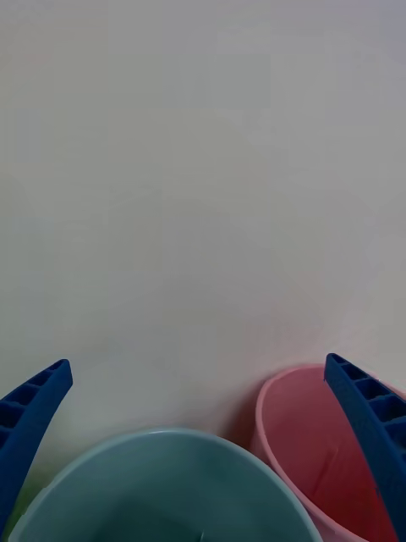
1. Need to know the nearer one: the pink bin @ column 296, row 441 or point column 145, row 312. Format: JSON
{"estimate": "point column 145, row 312"}
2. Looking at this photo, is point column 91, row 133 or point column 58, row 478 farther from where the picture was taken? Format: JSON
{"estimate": "point column 58, row 478"}
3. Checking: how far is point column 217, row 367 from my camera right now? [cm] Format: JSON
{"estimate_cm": 27.3}
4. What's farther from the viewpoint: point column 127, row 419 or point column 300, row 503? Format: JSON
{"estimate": "point column 127, row 419"}
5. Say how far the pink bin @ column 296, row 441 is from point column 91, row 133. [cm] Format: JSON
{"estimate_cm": 34.2}
